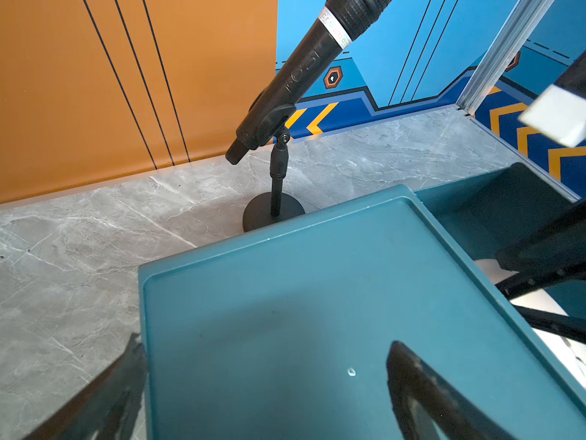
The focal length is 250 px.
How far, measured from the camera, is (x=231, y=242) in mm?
155

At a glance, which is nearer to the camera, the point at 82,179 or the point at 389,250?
the point at 389,250

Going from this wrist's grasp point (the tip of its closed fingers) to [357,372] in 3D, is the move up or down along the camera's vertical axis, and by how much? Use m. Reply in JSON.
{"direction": "down", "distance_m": 0.022}

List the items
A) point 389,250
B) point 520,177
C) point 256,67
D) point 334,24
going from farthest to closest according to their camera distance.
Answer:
1. point 256,67
2. point 520,177
3. point 334,24
4. point 389,250

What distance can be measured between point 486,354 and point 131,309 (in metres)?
0.39

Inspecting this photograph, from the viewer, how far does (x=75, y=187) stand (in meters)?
0.46

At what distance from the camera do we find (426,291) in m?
0.15

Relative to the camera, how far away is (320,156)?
1.832 feet

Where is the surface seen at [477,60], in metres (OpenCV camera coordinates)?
(0.467, -0.383, 0.671)

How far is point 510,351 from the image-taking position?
0.14 meters

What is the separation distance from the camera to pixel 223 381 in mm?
118

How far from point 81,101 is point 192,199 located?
0.23m

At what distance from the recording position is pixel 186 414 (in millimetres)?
109

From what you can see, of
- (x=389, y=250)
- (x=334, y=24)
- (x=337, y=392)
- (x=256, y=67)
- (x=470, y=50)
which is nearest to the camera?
(x=337, y=392)

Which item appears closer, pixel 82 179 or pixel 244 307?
pixel 244 307

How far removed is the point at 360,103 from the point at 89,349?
0.69 meters

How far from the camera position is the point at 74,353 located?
0.29 metres

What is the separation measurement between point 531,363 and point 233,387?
5.96 inches

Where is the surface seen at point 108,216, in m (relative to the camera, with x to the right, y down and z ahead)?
(-0.333, -0.007, 0.413)

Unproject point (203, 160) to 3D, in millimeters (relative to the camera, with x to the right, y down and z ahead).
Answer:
(-198, -121, 517)

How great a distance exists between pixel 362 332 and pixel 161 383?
0.10m

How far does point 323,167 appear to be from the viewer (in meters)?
0.54

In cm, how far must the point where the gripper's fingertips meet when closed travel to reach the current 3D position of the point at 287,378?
3.6

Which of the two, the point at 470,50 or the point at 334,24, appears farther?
the point at 470,50

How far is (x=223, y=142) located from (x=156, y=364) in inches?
19.11

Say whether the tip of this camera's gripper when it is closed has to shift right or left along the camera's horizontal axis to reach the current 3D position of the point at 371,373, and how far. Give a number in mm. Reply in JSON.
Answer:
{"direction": "right", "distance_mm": 48}

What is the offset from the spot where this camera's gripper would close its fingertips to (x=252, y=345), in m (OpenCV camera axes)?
(-0.013, 0.013, 0.033)
